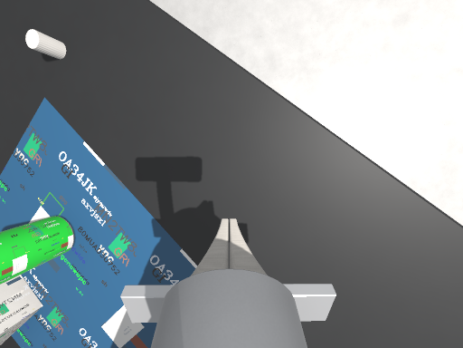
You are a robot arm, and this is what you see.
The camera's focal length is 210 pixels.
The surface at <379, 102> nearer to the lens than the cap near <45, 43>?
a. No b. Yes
a.
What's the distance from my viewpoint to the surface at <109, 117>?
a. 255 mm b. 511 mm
a.
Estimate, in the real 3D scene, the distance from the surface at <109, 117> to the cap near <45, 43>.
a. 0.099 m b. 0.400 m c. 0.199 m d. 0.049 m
a.
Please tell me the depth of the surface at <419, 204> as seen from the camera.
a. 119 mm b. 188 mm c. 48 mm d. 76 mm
b.
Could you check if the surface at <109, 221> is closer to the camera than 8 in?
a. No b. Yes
a.
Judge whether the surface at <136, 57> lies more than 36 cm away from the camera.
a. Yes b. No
b.
